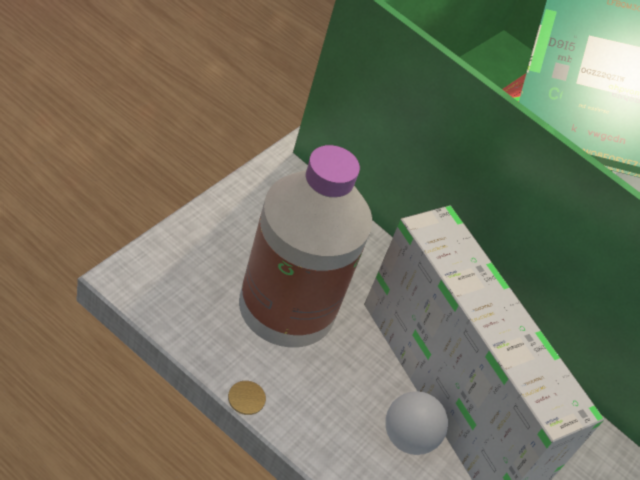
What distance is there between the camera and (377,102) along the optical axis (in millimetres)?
687

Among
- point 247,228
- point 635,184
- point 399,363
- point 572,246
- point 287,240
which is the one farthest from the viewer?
point 635,184

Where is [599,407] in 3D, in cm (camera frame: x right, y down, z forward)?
(19.5, 11.7, 68.0)

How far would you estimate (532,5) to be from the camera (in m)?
0.913

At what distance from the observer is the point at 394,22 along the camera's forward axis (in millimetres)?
641

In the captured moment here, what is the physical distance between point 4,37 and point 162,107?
1.220 feet

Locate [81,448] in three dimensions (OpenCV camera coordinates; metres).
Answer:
(-0.369, 0.323, 1.507)

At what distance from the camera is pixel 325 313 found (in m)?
0.639

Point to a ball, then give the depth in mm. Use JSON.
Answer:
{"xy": [416, 423], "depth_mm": 601}

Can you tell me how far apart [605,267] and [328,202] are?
0.606ft

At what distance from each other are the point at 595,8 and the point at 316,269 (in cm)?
29.6

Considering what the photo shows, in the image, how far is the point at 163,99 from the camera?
2039mm

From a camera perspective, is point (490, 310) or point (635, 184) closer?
point (490, 310)

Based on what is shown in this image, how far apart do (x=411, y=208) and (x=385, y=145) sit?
0.051 meters

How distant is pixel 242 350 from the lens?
0.651m

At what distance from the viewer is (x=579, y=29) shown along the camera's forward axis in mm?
703

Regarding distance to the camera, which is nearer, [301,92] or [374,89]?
[374,89]

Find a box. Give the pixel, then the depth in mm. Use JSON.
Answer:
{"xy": [477, 353], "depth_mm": 586}

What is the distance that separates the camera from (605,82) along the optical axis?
2.268 ft
